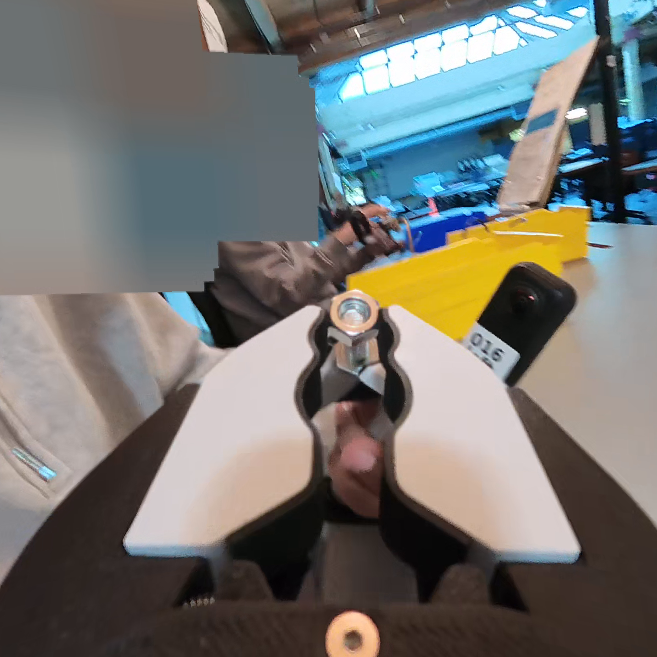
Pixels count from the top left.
* **depth margin point [600, 204] over the bolt located at [348, 351]:** 4.101m.
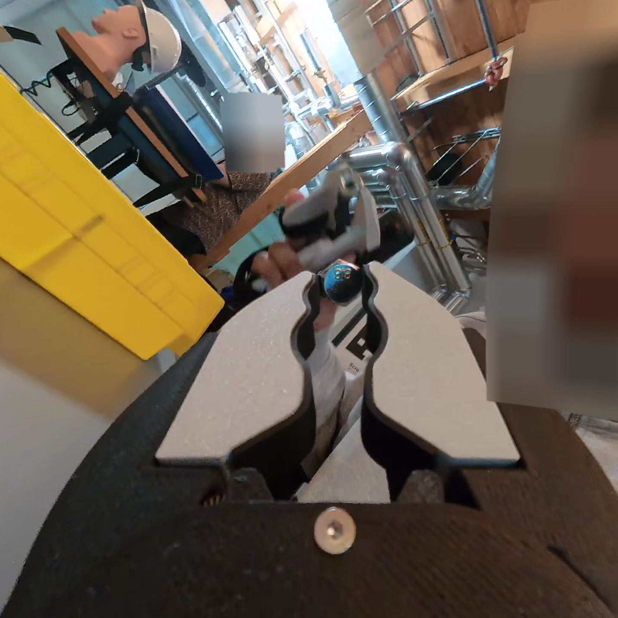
* **depth margin point [269, 27] over point [277, 482]:** 3.301m.
